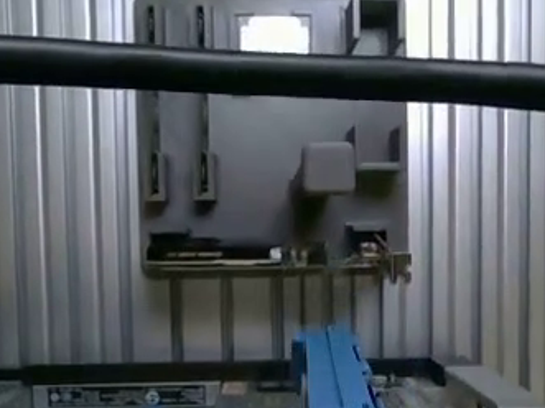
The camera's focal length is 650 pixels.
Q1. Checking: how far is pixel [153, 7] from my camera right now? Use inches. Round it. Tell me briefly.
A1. The camera sees pixel [153, 7] at a depth of 20 in.

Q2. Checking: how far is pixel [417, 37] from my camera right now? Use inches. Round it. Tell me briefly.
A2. The camera sees pixel [417, 37] at a depth of 21 in.

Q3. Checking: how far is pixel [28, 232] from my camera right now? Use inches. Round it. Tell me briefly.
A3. The camera sees pixel [28, 232] at a depth of 20 in.

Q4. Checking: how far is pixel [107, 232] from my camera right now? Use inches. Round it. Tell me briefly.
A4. The camera sees pixel [107, 232] at a depth of 20 in.

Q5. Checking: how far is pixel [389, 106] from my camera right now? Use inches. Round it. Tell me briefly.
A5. The camera sees pixel [389, 106] at a depth of 20 in.

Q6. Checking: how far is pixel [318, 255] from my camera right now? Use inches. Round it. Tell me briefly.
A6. The camera sees pixel [318, 255] at a depth of 18 in.

